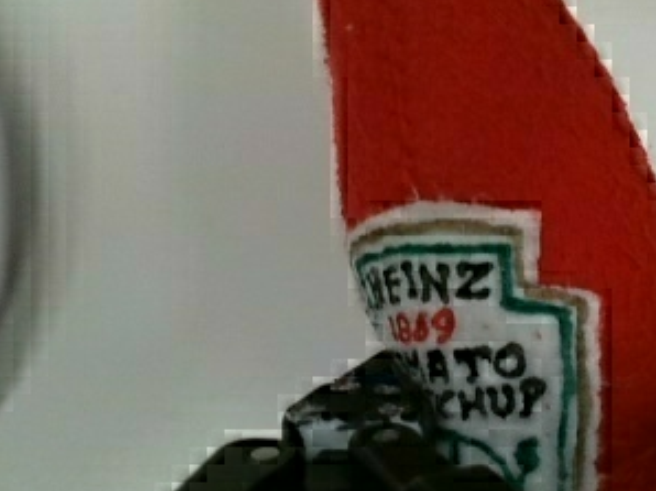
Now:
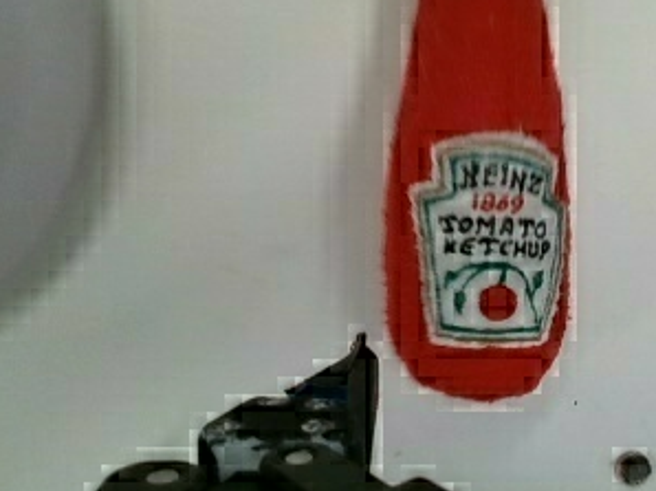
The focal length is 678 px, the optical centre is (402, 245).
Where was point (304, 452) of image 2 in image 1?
on the gripper
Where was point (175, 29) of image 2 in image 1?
out of view
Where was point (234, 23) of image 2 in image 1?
out of view
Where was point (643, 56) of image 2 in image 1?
out of view
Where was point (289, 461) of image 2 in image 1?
on the gripper
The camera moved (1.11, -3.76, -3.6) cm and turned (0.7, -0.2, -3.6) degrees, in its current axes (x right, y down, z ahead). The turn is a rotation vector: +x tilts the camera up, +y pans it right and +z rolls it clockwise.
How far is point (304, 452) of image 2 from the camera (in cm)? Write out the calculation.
Same point in image 1: it moves with the camera, so can't triangulate
Depth: about 10.3 cm
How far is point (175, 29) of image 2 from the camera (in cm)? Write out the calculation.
Same point in image 1: out of view, so can't triangulate
Depth: about 25.7 cm
